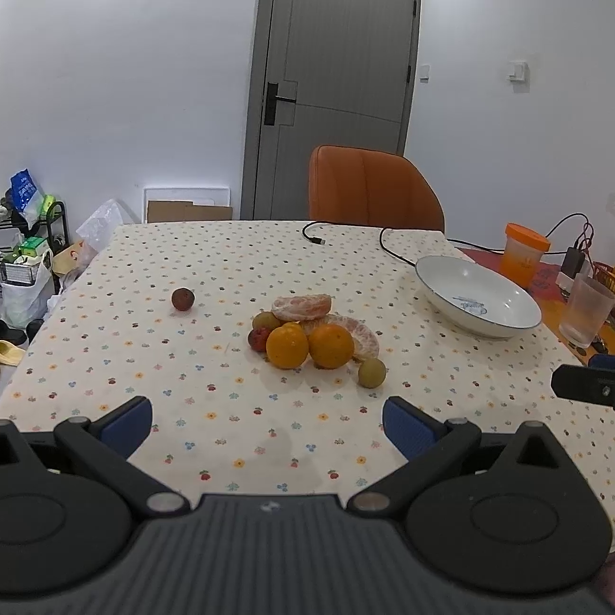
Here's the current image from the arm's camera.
<question>If the image were flipped so that left becomes right, which side of the small dark red fruit seen at (182, 297) would the round orange fruit seen at (332, 344) be on, left or right?</question>
<answer>left</answer>
<question>If the arm is centered on the greenish-brown round fruit seen at (371, 374) and needs to be centered on the small dark red fruit seen at (182, 297), does it move right or left in the camera view?</question>
<answer>left</answer>
<question>Towing the greenish-brown round fruit seen at (371, 374) and the black lever handle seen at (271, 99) away from the lens together, is the black lever handle the trailing one?</question>
<answer>no</answer>
<question>Pulled directly away from the camera, would the round orange fruit seen at (332, 344) lead the way ahead of the black lever handle?</question>
<answer>no</answer>
<question>If this photo were flipped horizontally, left to right, would the greenish-brown round fruit seen at (371, 374) be on the left or right side of the black lever handle?</question>
<answer>left</answer>
